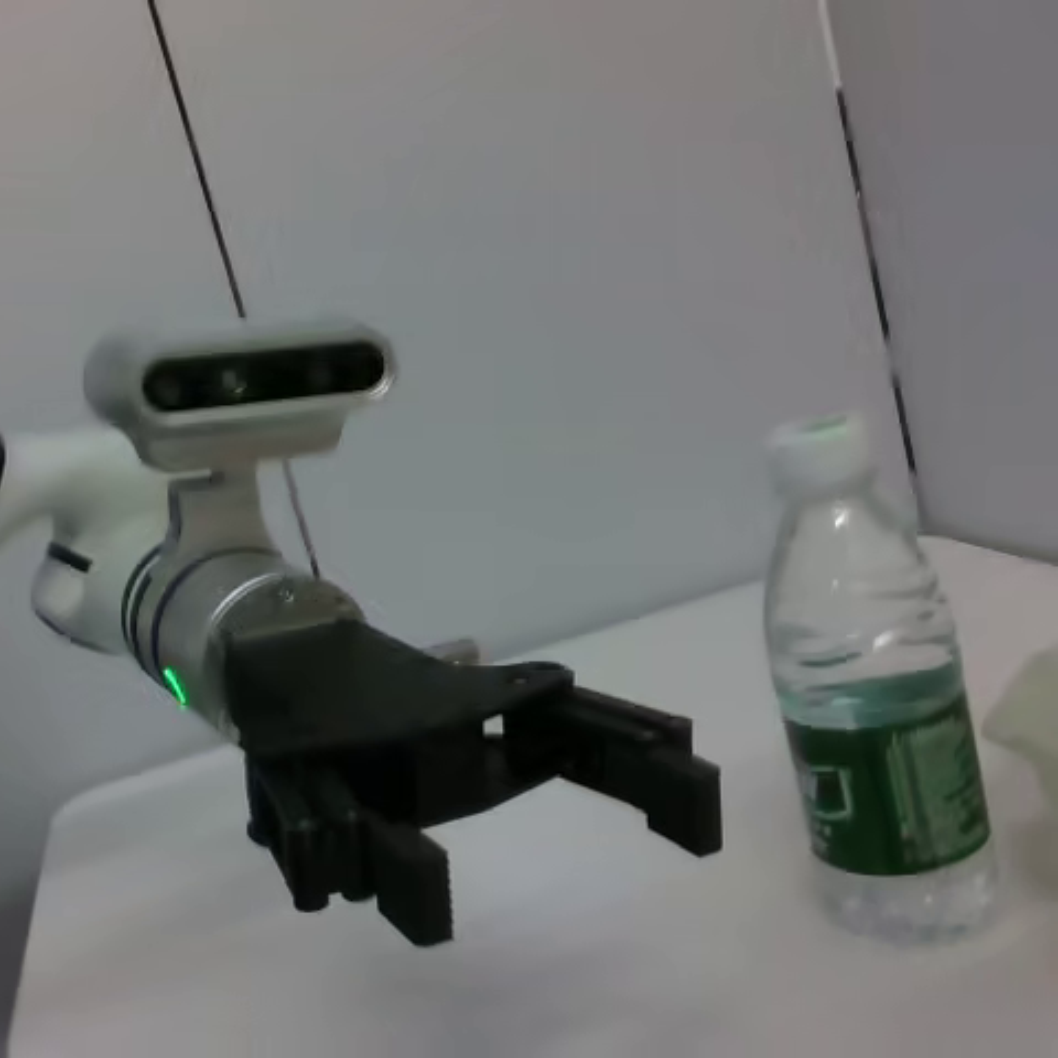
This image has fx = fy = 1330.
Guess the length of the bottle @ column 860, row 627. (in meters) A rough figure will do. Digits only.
0.18
